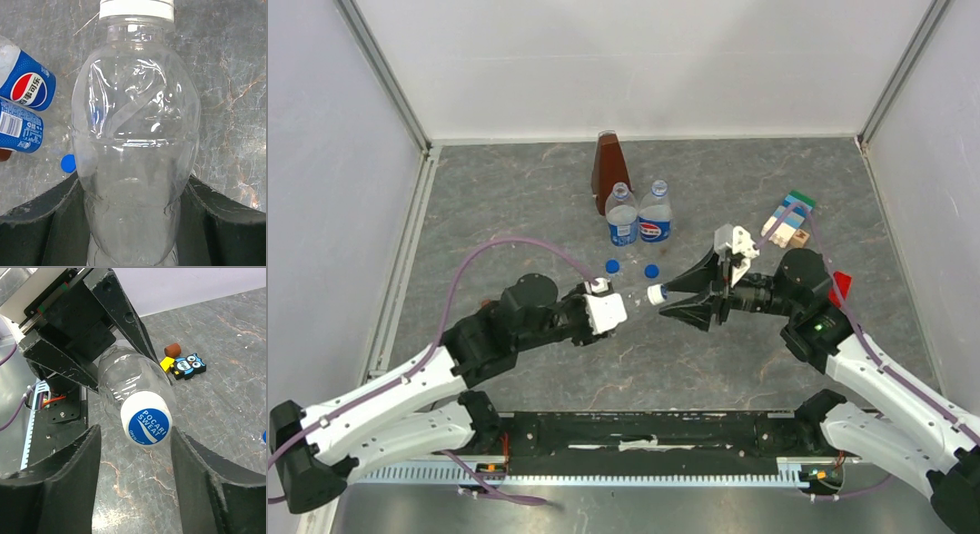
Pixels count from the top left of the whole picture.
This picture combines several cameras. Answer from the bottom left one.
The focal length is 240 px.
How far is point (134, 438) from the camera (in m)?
0.142
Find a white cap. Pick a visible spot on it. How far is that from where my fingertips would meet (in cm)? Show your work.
Where the fingertips would meet: pixel (136, 429), depth ≈ 15.0 cm
White cap: pixel (147, 425), depth ≈ 13.9 cm
Ahead = object depth - fingertip depth = 13.9 - 15.0 = -1.1 cm
Right of the fingertips ≈ 0.7 cm
Down from the fingertips ≈ -0.3 cm
Total distance = sqrt(ahead^2 + right^2 + down^2) = sqrt((-1.1)^2 + 0.7^2 + (-0.3)^2) = 1.3 cm
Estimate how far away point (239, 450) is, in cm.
39.4
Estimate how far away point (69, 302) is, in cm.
17.8
